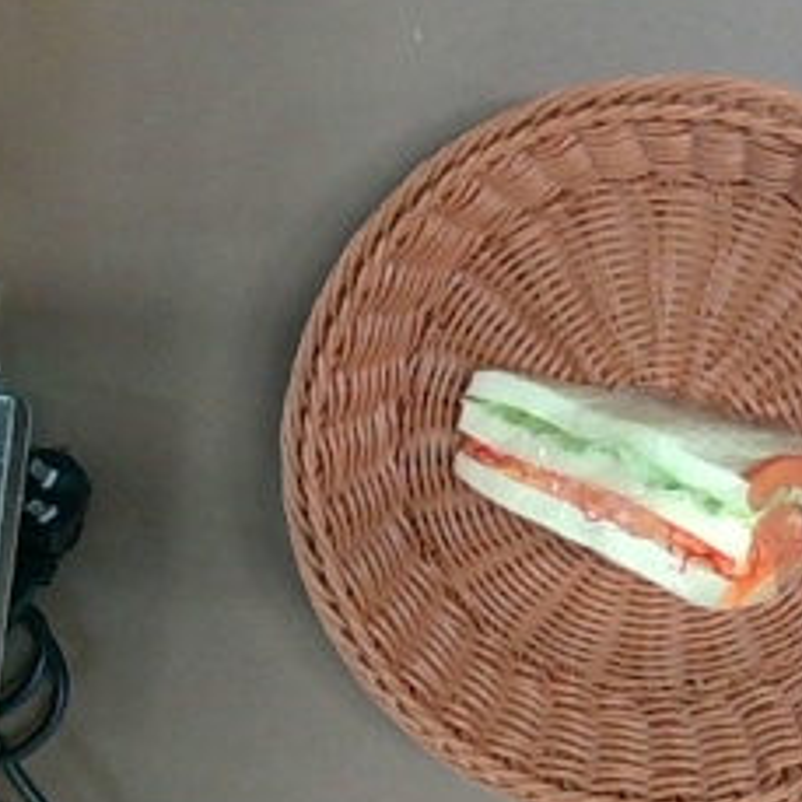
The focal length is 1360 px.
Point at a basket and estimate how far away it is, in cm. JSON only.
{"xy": [726, 246], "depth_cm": 53.3}
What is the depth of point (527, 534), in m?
0.553
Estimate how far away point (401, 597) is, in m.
0.544
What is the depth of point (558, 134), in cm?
49.6
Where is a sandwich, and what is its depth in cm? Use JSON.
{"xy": [705, 502], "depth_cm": 44.4}
